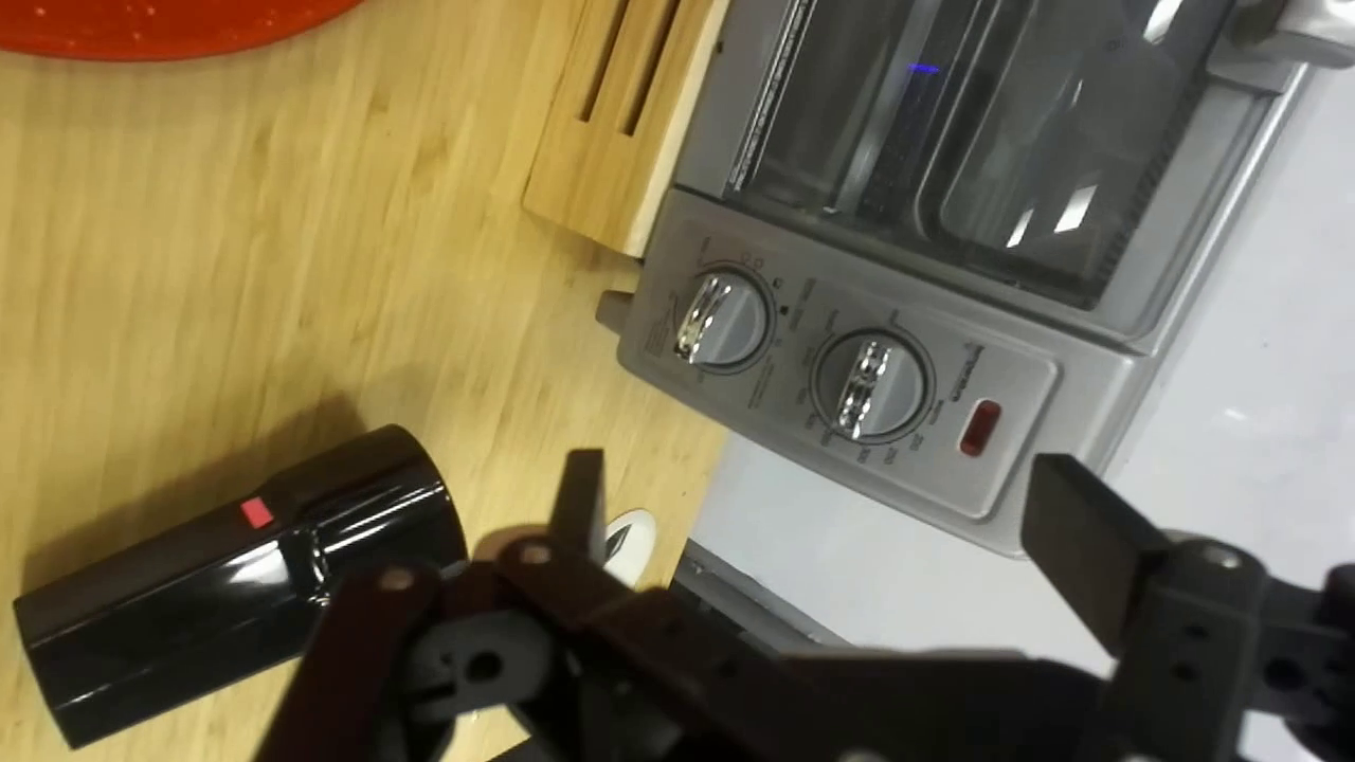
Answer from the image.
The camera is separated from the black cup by 27.1 centimeters.
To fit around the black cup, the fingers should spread 6.1 centimeters.
